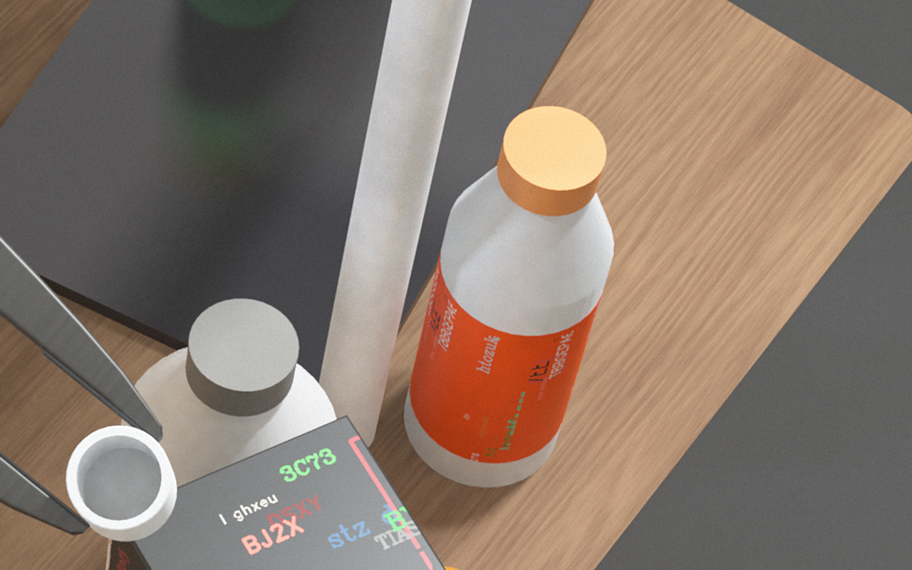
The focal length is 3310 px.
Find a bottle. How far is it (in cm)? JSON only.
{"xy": [512, 304], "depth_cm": 97.5}
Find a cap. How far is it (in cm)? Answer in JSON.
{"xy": [121, 483], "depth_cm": 72.3}
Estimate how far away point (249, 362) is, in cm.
89.6
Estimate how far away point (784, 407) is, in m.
1.09
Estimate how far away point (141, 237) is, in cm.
108.9
